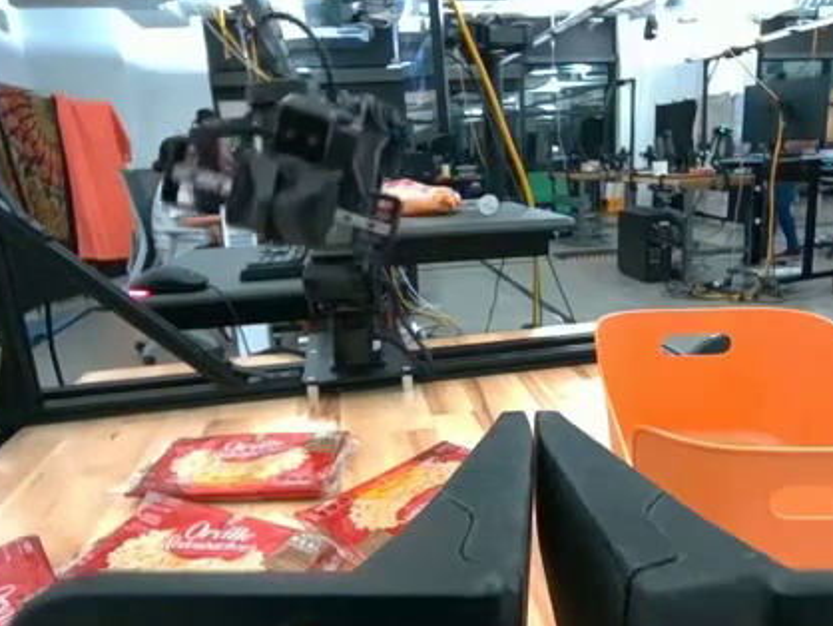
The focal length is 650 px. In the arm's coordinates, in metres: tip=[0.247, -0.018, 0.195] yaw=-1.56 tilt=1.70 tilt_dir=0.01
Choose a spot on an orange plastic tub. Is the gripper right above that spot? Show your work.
Orange plastic tub: at (774, 471)
Where the gripper would land: below the picture
Offset right in the picture ≈ 0.127 m
Offset up in the picture ≈ 0.181 m
Picture right, in the arm's axes = (cos(yaw), sin(yaw)) = (cos(-1.56), sin(-1.56)) = (0.011, -1.000)
Picture up, in the arm's axes = (-sin(yaw), cos(yaw)) = (1.000, 0.011)
Move = offset right × picture right + offset up × picture up = 0.127 × (0.011, -1.000) + 0.181 × (1.000, 0.011) = (0.182, -0.125) m
New position = tip + move = (0.247, -0.018) + (0.182, -0.125) = (0.429, -0.143) m
Length of the move = √(0.182² + (-0.125)²) = 0.221 m
Lined up (within 0.02 m)? 0.221 ≥ 0.02, so no
